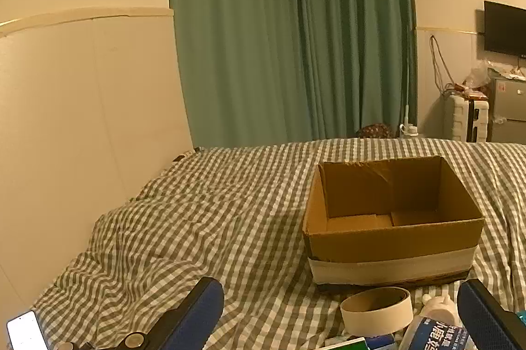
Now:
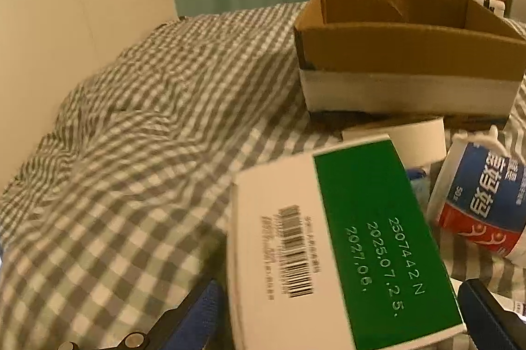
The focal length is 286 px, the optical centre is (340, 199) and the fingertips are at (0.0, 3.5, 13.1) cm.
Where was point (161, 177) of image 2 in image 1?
[216, 337]
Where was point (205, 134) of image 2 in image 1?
[236, 292]
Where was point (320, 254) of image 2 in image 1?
out of view
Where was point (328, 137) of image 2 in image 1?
[330, 303]
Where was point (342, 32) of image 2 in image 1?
[338, 236]
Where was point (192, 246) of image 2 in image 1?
out of view
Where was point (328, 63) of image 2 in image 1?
[328, 257]
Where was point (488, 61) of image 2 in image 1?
[447, 241]
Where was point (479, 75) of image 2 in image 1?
[441, 252]
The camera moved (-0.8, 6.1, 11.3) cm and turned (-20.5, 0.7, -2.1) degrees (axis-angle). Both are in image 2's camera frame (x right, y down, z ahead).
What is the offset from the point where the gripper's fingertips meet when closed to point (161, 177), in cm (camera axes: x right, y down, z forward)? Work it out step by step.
Match in image 1: (216, 337)
Lens distortion: noticeable, but triangulation still works here
Without the rotation = (216, 337) rotated by (20.5, -0.7, 2.1) degrees = (221, 222)
Disparity in x = 221 - 161 = 60 px
Pixels from centre = 221 - 340 = -119 px
Depth = (focal length * move right - pixels from centre * move ahead) / disparity = (286 * (-0.8) - (-119) * 11.3) / 60 = (-228.8 - (-1344.7)) / 60 = 1115.9 / 60 = 18.6 cm
Right of the camera: about -13.6 cm
Down from the camera: about -1.6 cm
Offset = (right, down, depth) - fingertips = (-13.6, -1.6, 18.6) - (0.0, 3.5, 13.1) = (-13.6, -5.1, 5.5) cm
Would closing now pinch that exact spot? no
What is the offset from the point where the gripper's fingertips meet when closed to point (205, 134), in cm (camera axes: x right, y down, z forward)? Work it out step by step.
Match in image 1: (236, 292)
Lens distortion: too large to triangulate
Depth by eye: about 28.6 cm
Right of the camera: about -14.9 cm
Down from the camera: about -7.2 cm
Offset = (right, down, depth) - fingertips = (-14.9, -7.2, 28.6) - (0.0, 3.5, 13.1) = (-14.9, -10.7, 15.5) cm
Would closing now pinch that exact spot? no
